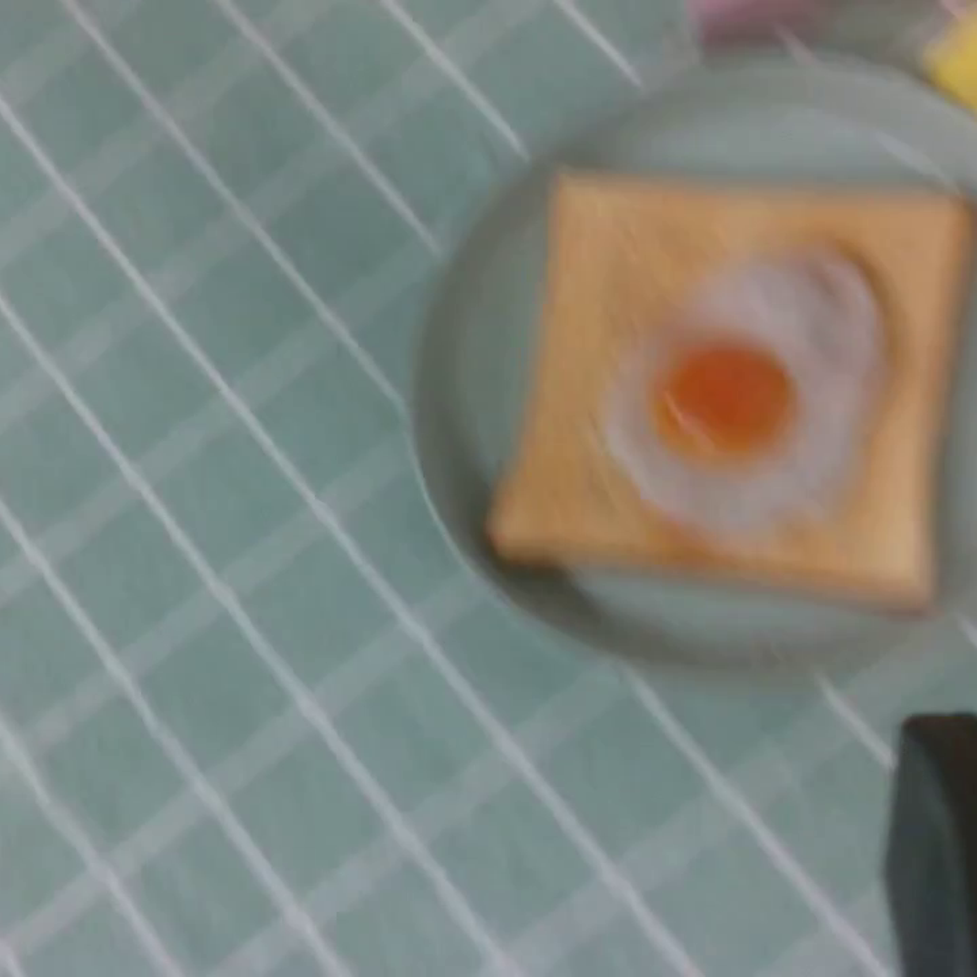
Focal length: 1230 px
### Two boxes are each made to snugly fit one item, the fried egg near column 746, row 384 or the mint-green plate near column 765, row 120. Which box is made for the fried egg near column 746, row 384, the smaller box or the bigger box?
the smaller box

### If the mint-green plate near column 765, row 120 and the fried egg near column 746, row 384 were each packed in a box cut exactly to size, which box would the mint-green plate near column 765, row 120 go into, the smaller box or the bigger box?
the bigger box

